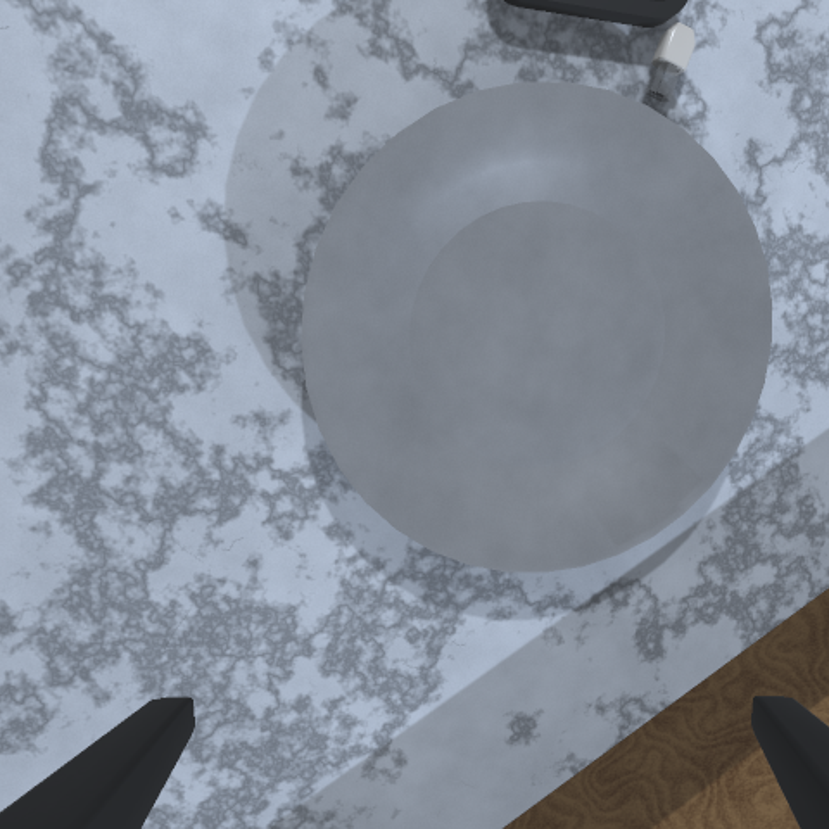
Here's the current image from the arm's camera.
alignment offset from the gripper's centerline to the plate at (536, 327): right: 0.026 m, up: 0.041 m
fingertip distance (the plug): 0.329 m
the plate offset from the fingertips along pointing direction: 0.263 m
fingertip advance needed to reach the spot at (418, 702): 0.252 m
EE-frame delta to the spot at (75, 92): left: 0.172 m, up: 0.144 m, forward: 0.224 m
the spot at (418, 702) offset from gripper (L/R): left: 0.037 m
